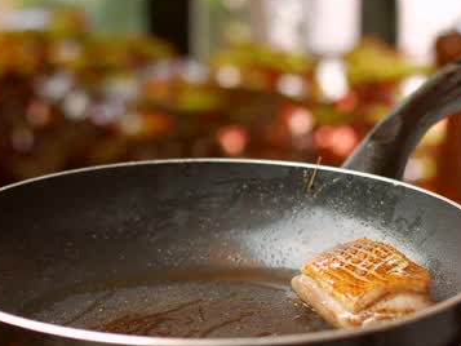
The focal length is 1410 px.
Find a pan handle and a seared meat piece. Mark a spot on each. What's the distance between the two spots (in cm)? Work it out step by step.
Pan handle: pixel (419, 116), depth ≈ 81.7 cm
Seared meat piece: pixel (363, 284), depth ≈ 70.0 cm
Gap in the image plane ≈ 10.0 cm
Depth gap = 81.7 − 70.0 = 11.7 cm
Straight-line distance = √(gap in the image plane² + depth gap²) = √(10.0² + 11.7²) = 15.4 cm
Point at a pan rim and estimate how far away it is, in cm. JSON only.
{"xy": [200, 344], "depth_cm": 57.3}
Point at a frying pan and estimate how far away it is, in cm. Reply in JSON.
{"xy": [202, 273], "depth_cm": 81.6}
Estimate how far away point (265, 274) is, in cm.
81.8
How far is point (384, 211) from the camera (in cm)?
79.0
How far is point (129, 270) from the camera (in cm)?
81.9
